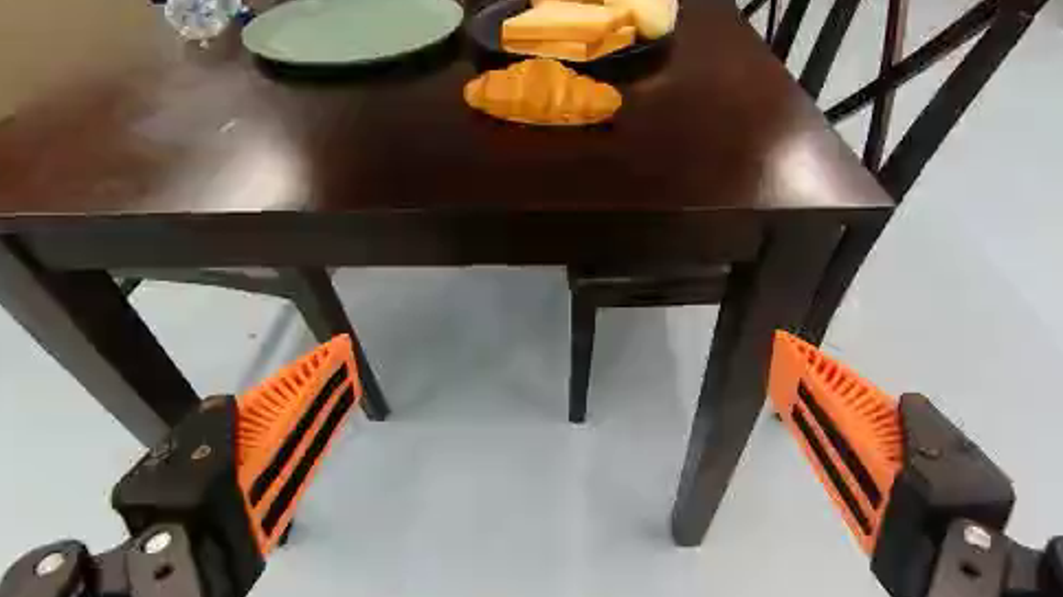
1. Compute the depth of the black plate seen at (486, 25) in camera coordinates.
63.0 centimeters
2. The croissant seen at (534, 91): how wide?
5.7 centimeters
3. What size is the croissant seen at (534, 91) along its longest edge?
13.8 centimeters
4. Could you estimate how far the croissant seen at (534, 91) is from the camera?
45.4 centimeters
